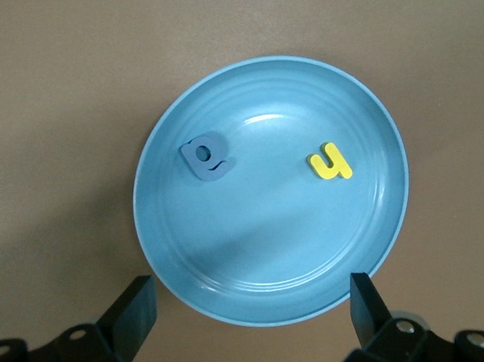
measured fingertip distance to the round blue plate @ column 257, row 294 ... 10.2 cm.
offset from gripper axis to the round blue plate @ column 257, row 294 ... Left: 0.2 cm and down: 5.6 cm.
